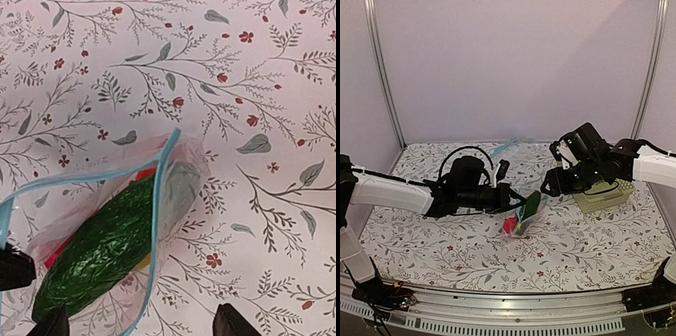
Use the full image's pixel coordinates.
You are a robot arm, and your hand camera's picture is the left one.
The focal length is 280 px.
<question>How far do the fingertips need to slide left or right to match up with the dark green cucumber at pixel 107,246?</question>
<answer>19 millimetres to the left</answer>
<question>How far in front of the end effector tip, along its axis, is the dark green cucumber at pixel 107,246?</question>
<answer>around 70 millimetres</answer>
